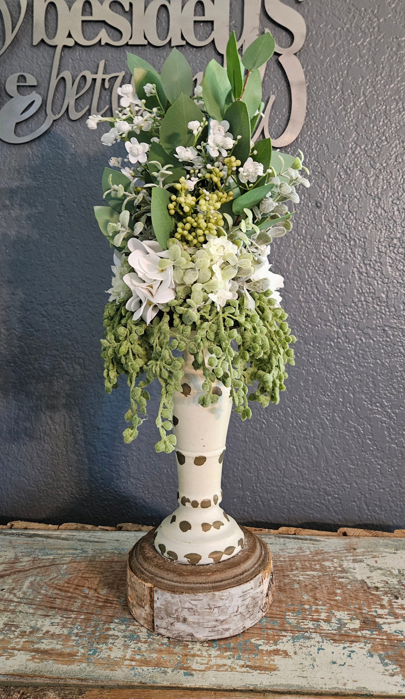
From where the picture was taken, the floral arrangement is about 59 cm away.
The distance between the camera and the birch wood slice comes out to 60 cm.
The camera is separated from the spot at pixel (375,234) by 85 cm.
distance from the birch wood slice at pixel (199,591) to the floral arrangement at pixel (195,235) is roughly 35 cm
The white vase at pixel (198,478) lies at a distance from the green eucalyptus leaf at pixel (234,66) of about 42 cm.
